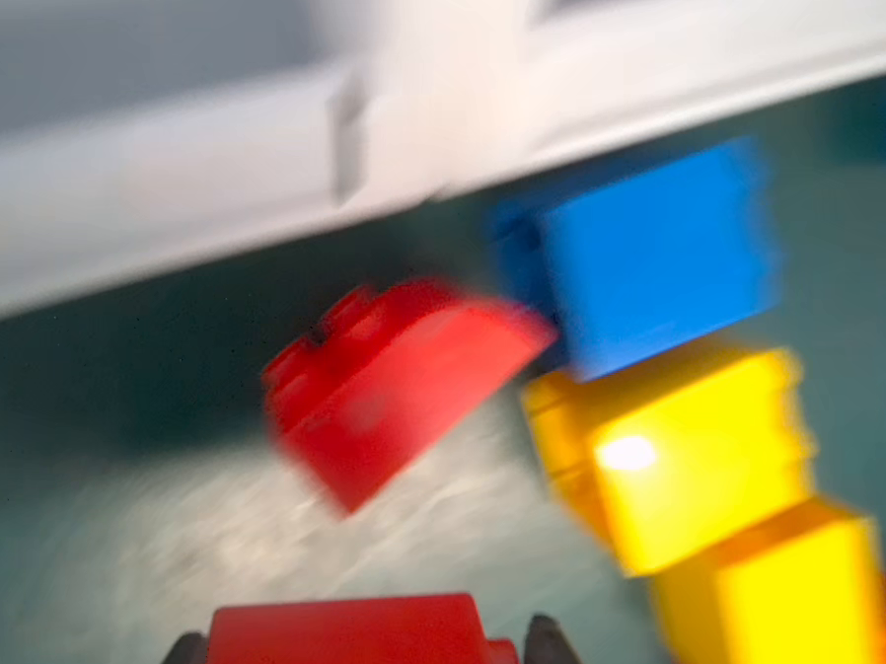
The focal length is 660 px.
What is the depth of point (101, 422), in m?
0.141
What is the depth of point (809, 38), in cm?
11.4
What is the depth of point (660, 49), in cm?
10.6
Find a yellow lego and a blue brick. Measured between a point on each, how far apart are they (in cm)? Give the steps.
Yellow lego: at (775, 614), depth ≈ 14.3 cm
Blue brick: at (643, 259), depth ≈ 12.7 cm
Gap in the image plane ≈ 8.0 cm
Depth gap = 14.3 - 12.7 = 1.6 cm
Distance = √(gap in the image plane² + depth gap²) = √(8.0² + 1.6²) = 8.2 cm
